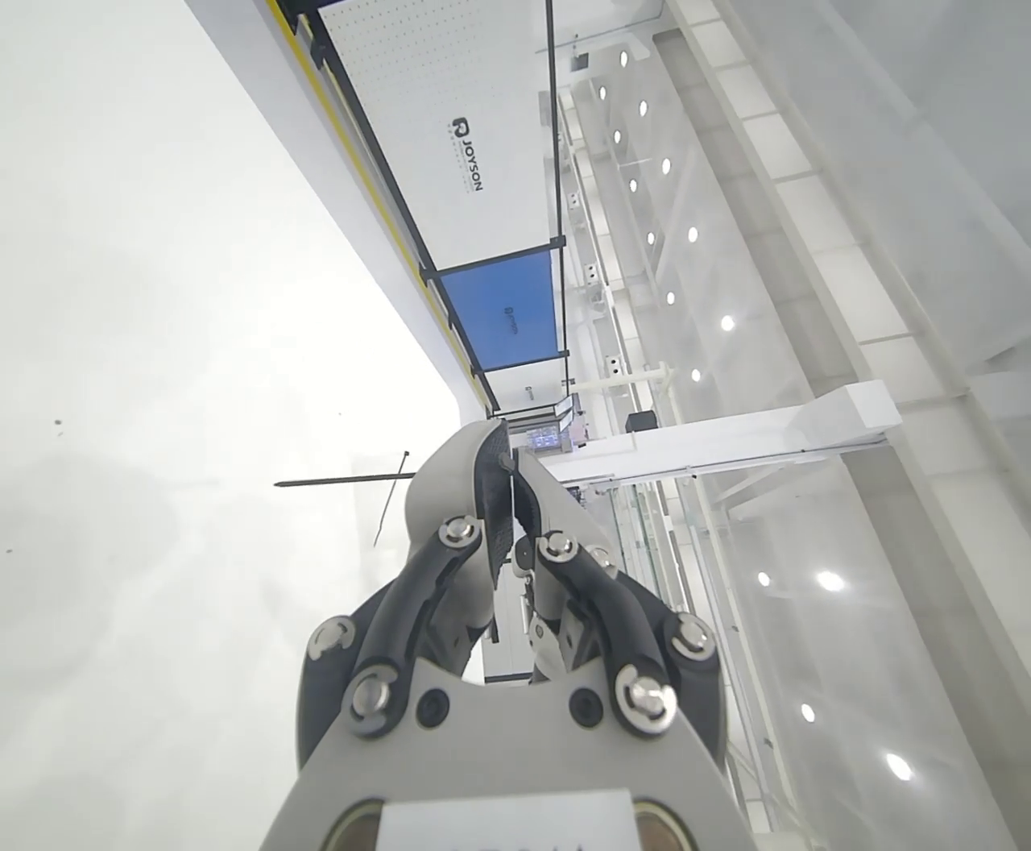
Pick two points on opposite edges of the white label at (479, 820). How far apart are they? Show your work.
Real span ≈ 3.2 cm
Opposite edges: (381, 820), (634, 820)
Span in pixels = 634 - 381 = 253 px
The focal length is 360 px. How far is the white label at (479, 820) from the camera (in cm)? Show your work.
Distance from the camera = focal length · real span / span in pixels = 360 · 3.2 / 253 = 4.6 cm
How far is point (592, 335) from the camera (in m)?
4.798
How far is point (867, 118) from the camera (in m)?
2.543
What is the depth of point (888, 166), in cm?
245.4
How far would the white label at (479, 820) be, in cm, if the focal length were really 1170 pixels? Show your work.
Distance from the camera = focal length · real span / span in pixels = 1170 · 3.2 / 253 = 14.8 cm
